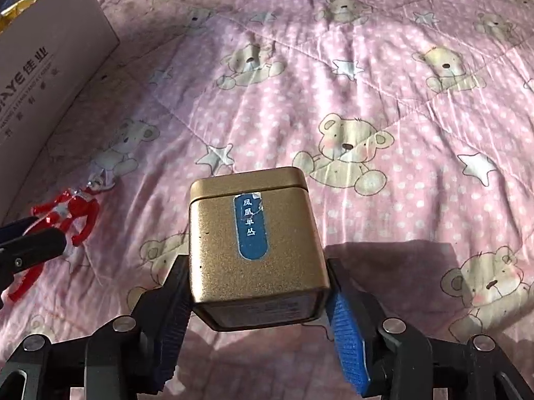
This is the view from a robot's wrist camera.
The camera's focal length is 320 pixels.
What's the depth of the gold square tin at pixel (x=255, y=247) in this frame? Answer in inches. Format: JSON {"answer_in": 4.0}
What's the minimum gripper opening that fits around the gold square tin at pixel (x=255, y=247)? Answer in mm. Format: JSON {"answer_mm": 45}
